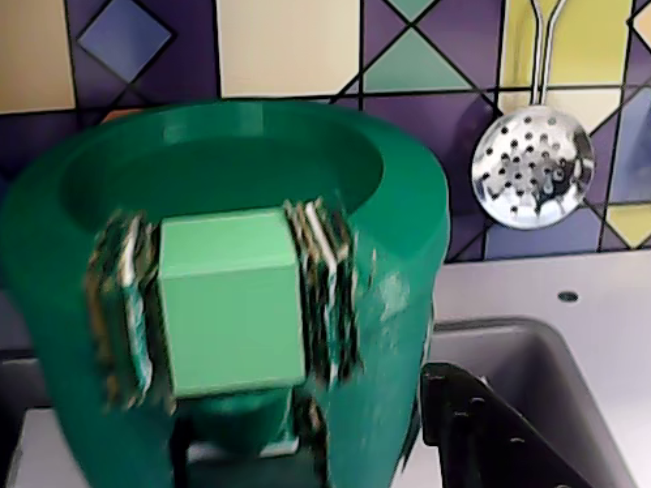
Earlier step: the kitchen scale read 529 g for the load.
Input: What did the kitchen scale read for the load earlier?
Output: The kitchen scale read 529 g.
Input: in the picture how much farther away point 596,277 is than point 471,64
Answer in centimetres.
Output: ~5.8 centimeters
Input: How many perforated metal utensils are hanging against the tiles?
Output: Just one.
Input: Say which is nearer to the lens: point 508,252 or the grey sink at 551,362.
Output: The grey sink at 551,362
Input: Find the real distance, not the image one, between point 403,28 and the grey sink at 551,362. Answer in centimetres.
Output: ~13.4 centimeters
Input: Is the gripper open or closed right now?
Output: The gripper is closed around a light green block.
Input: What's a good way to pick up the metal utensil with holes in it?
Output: Grip it by its handle.
